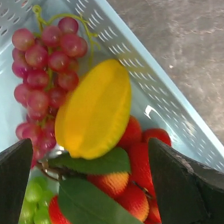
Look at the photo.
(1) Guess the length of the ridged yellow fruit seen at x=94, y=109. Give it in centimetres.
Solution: 8.5 centimeters
